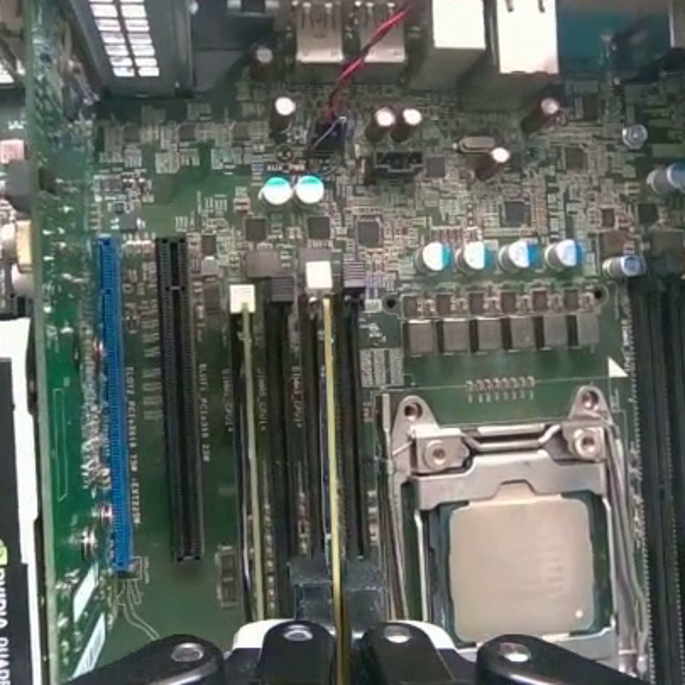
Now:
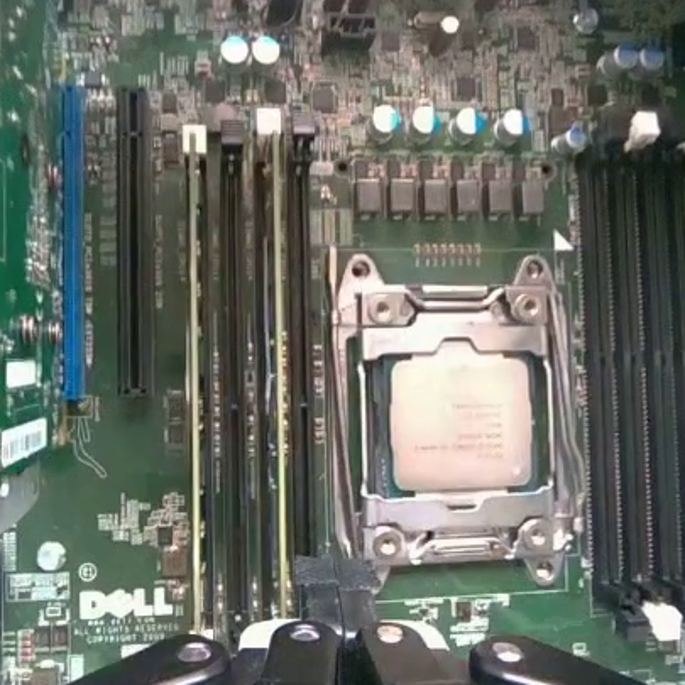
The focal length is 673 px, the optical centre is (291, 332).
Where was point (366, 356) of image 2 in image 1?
[422, 505]
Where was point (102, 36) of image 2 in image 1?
[135, 176]
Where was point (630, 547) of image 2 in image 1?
out of view
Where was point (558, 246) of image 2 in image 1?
[613, 373]
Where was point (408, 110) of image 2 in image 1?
[456, 240]
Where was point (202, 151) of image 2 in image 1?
[251, 310]
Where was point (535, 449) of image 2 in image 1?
[597, 590]
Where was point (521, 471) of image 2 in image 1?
[584, 613]
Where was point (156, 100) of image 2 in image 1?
[195, 242]
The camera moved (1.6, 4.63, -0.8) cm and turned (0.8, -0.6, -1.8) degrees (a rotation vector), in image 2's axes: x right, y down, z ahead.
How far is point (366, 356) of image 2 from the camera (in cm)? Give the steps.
Match in image 1: (422, 505)
Lens distortion: small
Without the rotation = (422, 505) rotated by (-0.8, 0.6, 1.8) degrees = (424, 520)
Shift in y = 520 − 356 = 164 px
Pixels from centre = 520 − 332 = 188 px
Depth = (focal length × move down − pixels from centre × move ahead) / shift = (673 × 4.63 − 188 × (-0.8)) / 164 = (3115.99 − (-150.4)) / 164 = 3266.39 / 164 = 19.9 cm
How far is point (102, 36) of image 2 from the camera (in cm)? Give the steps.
Match in image 1: (135, 176)
Lens distortion: small
Without the rotation = (135, 176) rotated by (-0.8, 0.6, 1.8) degrees = (148, 182)
Shift in y = 182 − 36 = 146 px
Pixels from centre = 182 − 332 = -150 px
Depth = (focal length × move down − pixels from centre × move ahead) / shift = (673 × 4.63 − (-150) × (-0.8)) / 146 = (3115.99 − 120) / 146 = 2995.99 / 146 = 20.5 cm
